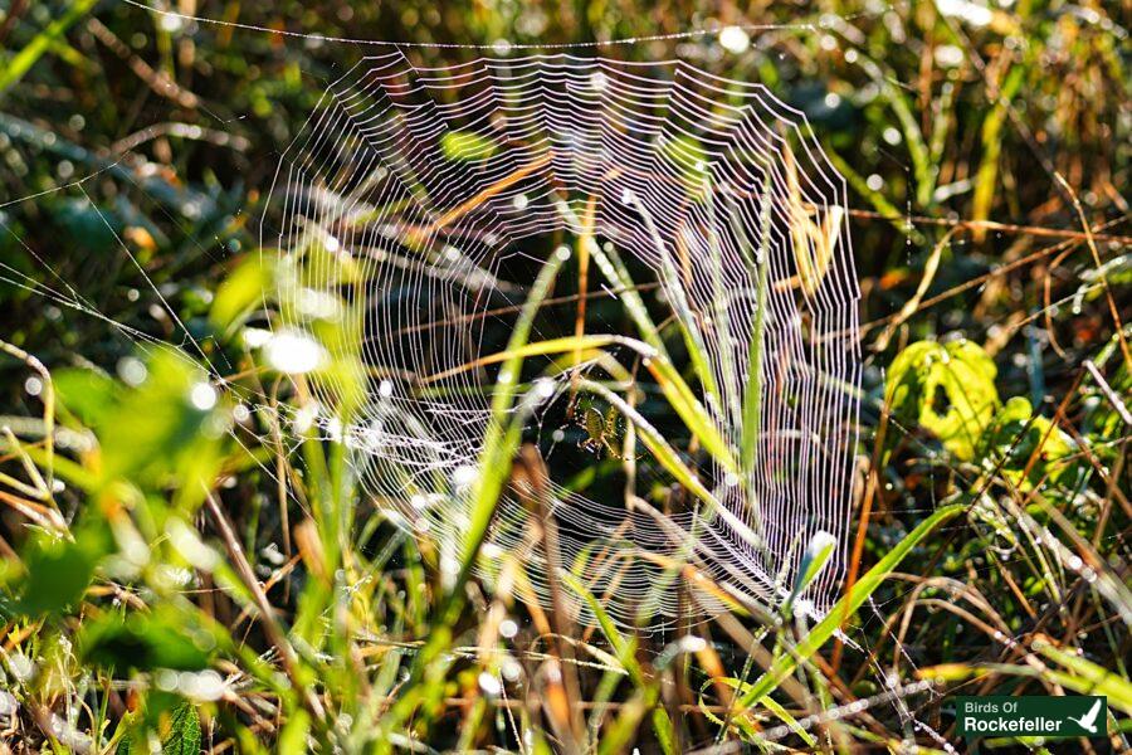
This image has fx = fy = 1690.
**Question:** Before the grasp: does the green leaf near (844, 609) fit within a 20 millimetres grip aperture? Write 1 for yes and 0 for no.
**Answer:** 1

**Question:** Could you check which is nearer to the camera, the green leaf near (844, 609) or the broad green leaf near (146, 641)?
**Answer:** the broad green leaf

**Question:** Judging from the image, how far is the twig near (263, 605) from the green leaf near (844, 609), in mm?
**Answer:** about 286 millimetres

